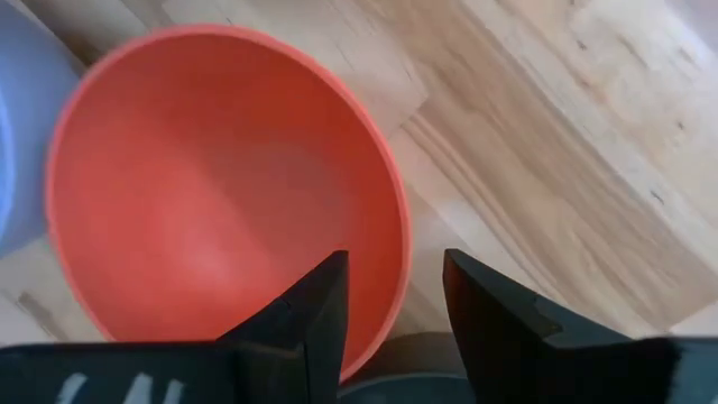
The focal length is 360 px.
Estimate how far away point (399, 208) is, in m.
0.144
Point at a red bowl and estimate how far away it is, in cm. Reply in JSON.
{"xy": [226, 177], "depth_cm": 19.6}
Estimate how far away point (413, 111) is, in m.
0.181
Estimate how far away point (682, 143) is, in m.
0.161
